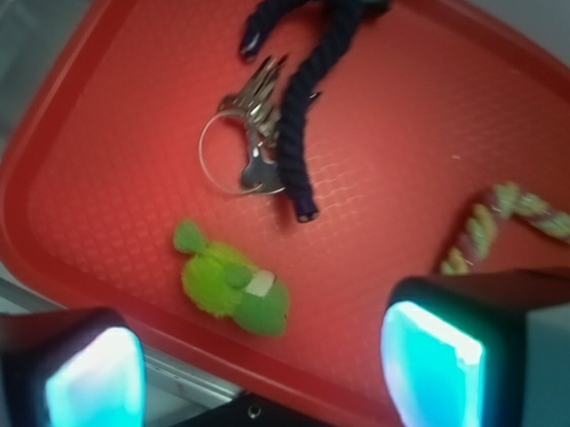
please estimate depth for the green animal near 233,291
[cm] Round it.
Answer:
16 cm
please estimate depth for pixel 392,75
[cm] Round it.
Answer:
23 cm
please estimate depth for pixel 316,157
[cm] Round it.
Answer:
21 cm
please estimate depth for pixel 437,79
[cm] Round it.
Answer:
23 cm
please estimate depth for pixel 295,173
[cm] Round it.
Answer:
18 cm
